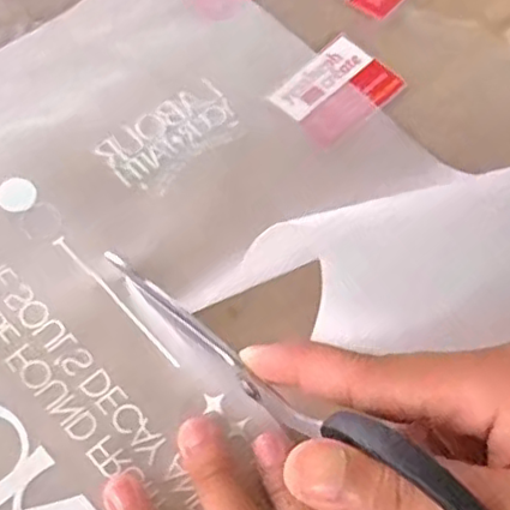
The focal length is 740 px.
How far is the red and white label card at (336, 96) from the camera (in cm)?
32.7
